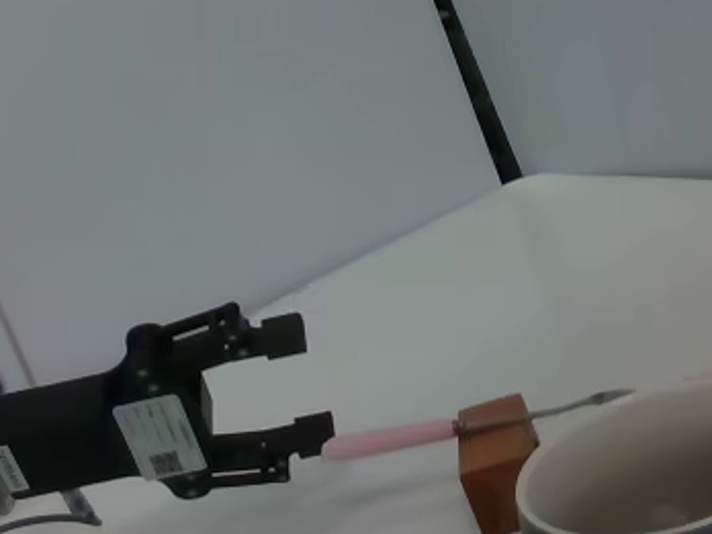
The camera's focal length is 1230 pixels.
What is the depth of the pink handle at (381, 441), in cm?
56.3
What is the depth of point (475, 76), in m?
0.991
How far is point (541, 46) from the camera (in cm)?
91.0
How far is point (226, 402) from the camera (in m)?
0.753
